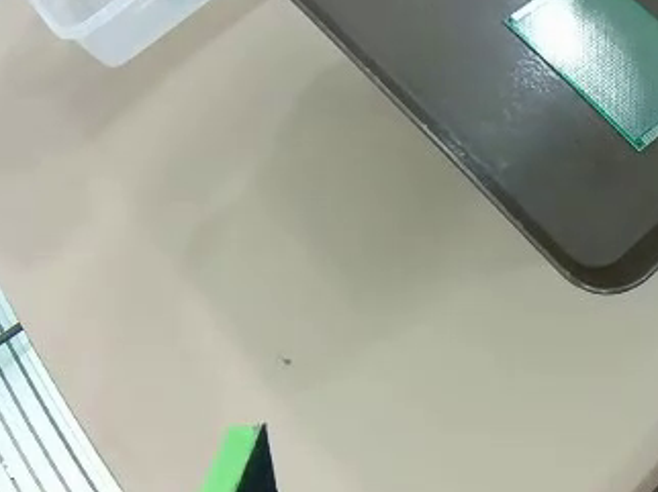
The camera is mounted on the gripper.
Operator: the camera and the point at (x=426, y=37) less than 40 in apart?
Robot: Yep
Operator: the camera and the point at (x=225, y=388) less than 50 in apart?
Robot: Yep
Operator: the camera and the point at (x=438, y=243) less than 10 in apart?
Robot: Nope
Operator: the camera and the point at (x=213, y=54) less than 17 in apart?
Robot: Nope
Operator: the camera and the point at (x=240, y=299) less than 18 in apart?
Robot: Nope
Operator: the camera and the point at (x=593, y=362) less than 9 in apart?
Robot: Nope
